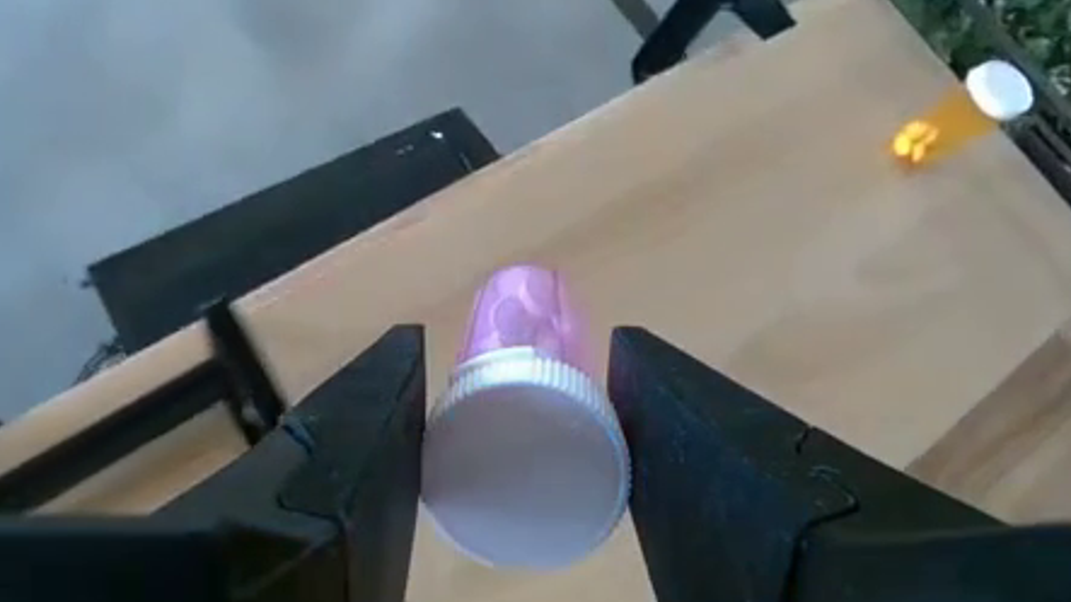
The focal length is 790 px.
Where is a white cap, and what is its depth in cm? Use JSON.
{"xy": [528, 467], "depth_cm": 9.1}
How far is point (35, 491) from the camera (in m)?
0.38
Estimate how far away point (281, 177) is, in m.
1.41
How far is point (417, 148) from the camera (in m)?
0.91
